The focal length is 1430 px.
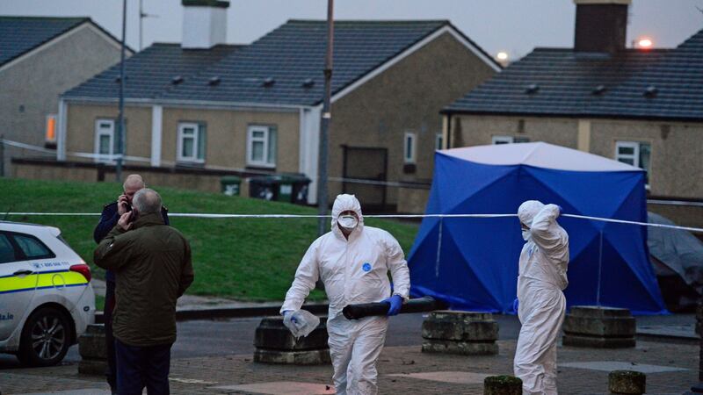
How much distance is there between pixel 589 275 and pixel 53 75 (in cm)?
3811

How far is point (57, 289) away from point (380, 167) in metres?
33.6

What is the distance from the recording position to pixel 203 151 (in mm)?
47969

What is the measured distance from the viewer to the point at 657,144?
3872 centimetres

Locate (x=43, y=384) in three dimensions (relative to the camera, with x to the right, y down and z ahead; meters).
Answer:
(-2.72, 1.65, 12.59)

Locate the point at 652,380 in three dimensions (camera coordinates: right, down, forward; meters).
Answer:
(3.02, 1.84, 14.32)

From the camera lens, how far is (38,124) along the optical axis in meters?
57.0

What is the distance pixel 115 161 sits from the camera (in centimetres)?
4834

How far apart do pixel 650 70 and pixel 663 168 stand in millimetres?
3595

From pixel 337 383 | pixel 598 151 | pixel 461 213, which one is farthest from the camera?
pixel 598 151

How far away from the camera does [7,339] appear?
1392 centimetres

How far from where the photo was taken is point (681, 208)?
120 ft

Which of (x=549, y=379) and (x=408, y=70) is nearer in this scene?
(x=549, y=379)

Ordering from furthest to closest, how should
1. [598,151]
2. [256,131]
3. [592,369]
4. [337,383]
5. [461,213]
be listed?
[256,131] > [598,151] > [461,213] > [592,369] > [337,383]

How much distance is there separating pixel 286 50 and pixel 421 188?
34.5 ft

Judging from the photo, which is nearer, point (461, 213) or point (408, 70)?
point (461, 213)

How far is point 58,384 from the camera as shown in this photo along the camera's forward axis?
12.6 m

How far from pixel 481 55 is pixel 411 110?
12.5 ft

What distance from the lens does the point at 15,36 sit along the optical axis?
56.9 m

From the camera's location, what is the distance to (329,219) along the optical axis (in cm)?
2814

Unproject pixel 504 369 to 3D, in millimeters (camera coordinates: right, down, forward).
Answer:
(1634, 1830, 15195)

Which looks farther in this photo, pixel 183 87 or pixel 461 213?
pixel 183 87

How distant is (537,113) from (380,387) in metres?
28.4
